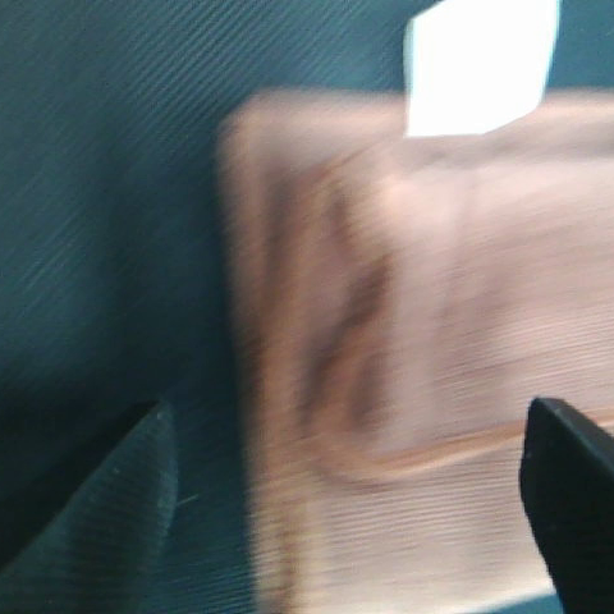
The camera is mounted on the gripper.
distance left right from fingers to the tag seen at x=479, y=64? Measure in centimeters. Right: 3.2 cm
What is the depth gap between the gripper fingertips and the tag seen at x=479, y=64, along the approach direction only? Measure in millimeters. 60 mm
